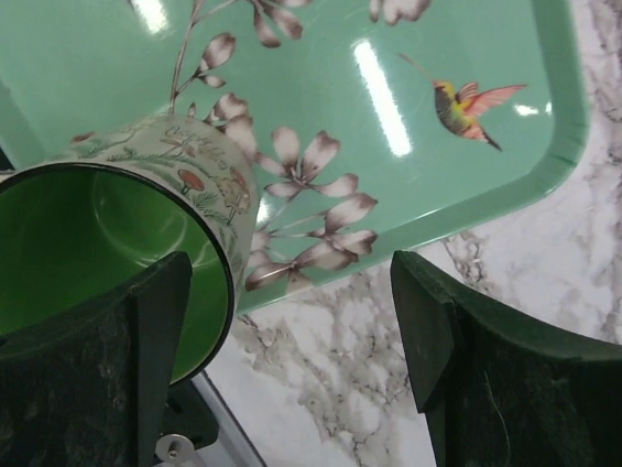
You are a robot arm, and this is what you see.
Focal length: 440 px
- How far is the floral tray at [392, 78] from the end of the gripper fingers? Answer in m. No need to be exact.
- about 0.14m
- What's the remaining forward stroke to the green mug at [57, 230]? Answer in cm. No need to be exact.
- about 4cm
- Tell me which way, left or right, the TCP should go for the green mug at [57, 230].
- left
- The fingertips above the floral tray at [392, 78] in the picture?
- no
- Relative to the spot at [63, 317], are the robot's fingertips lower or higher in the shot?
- higher
